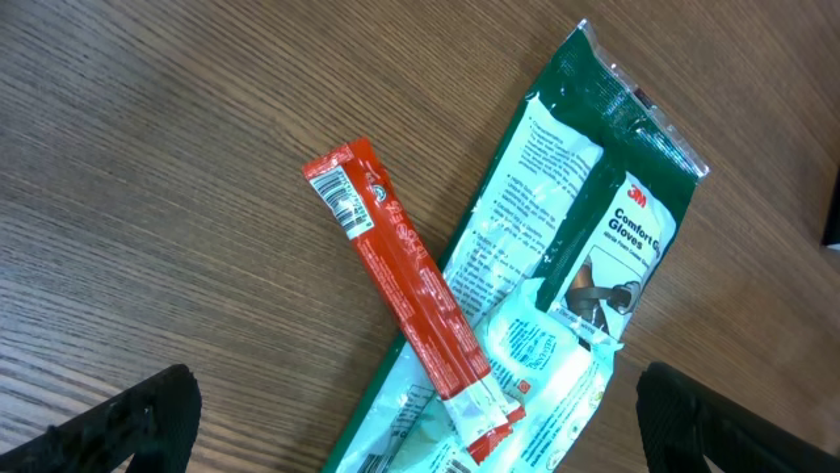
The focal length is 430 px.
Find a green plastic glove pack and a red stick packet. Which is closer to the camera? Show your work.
Green plastic glove pack: pixel (561, 242), depth ≈ 23.0 cm
Red stick packet: pixel (348, 176), depth ≈ 19.2 cm
Depths: 19.2 < 23.0
Closer to the camera: red stick packet
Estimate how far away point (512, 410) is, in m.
0.195
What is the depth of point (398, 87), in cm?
20.2
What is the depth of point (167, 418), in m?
0.082
